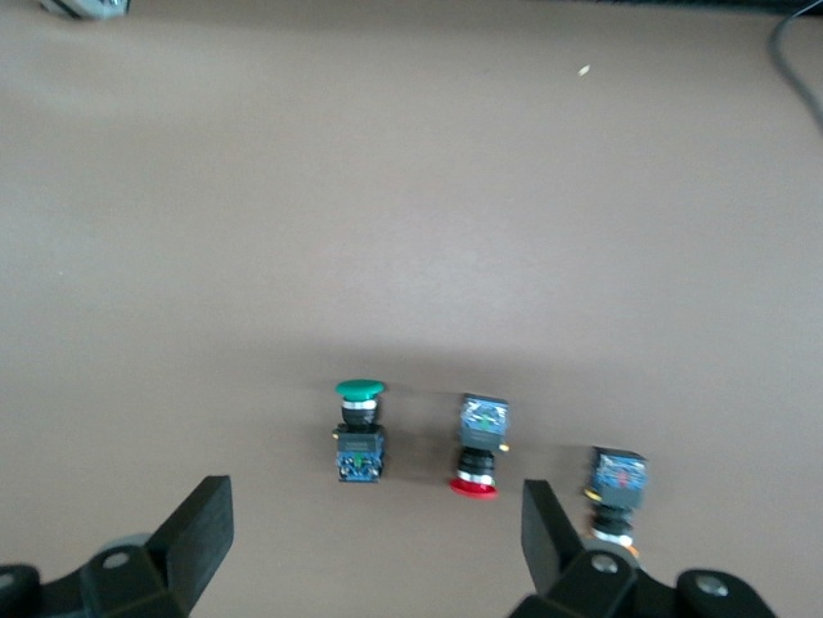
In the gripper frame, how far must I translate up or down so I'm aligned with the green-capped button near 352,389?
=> Down 2.8 cm.
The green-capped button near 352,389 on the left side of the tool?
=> Yes.
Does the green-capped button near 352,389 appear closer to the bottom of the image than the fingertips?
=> No.
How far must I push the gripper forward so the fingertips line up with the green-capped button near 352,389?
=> Roughly 22.7 cm.
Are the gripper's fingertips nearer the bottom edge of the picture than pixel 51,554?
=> No.
